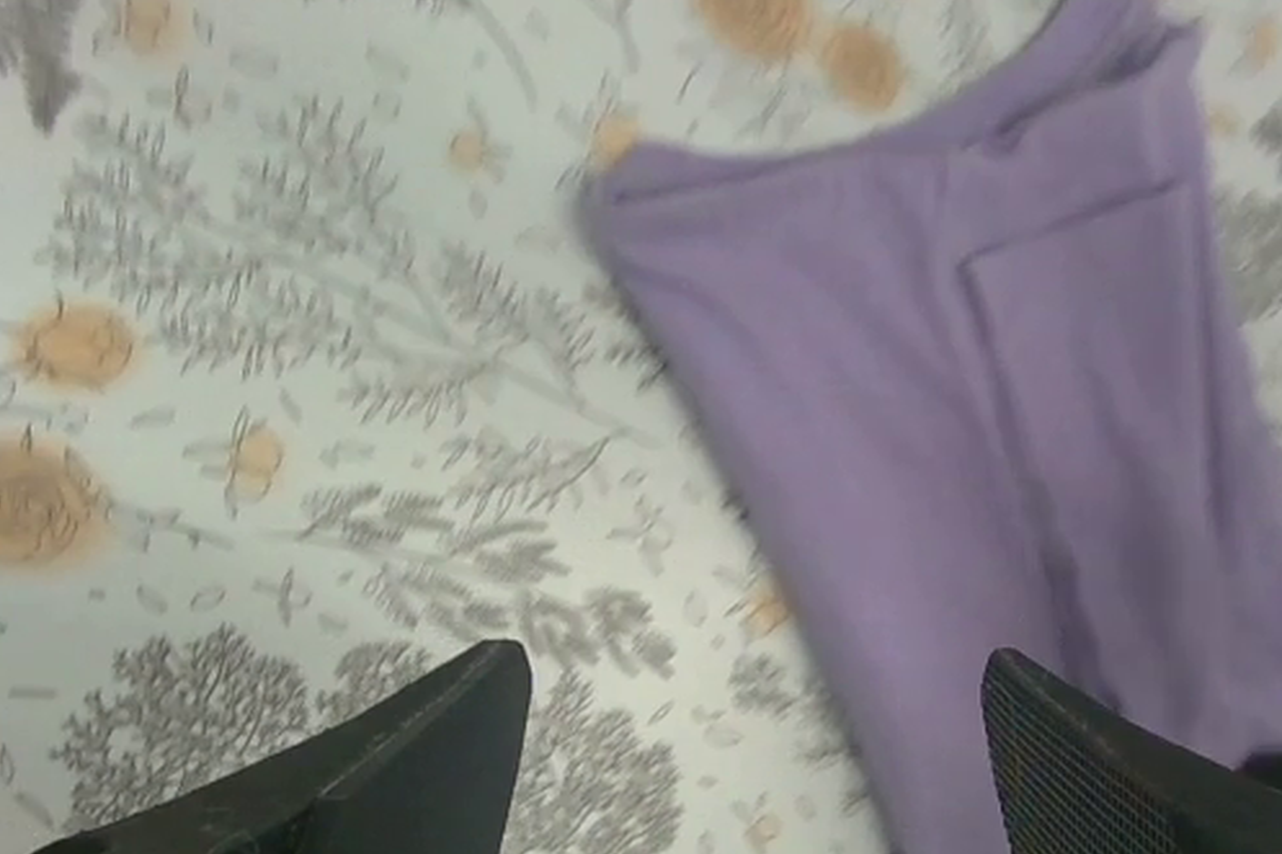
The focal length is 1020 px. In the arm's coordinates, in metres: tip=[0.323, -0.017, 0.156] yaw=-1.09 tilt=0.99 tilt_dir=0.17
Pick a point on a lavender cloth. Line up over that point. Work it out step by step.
Lavender cloth: at (950, 339)
Where the gripper would land: (532, 634)
Offset right in the picture ≈ 0.125 m
Offset up in the picture ≈ 0.092 m
Picture right, in the arm's axes = (cos(yaw), sin(yaw)) = (cos(-1.09), sin(-1.09)) = (0.462, -0.887)
Picture up, in the arm's axes = (-sin(yaw), cos(yaw)) = (0.887, 0.462)
Move = offset right × picture right + offset up × picture up = 0.125 × (0.462, -0.887) + 0.092 × (0.887, 0.462) = (0.139, -0.068) m
Target = tip + move = (0.323, -0.017) + (0.139, -0.068) = (0.462, -0.085) m
Length of the move = √(0.139² + (-0.068)²) = 0.155 m
Already lined up (within 0.02 m)? 0.155 ≥ 0.02, so no
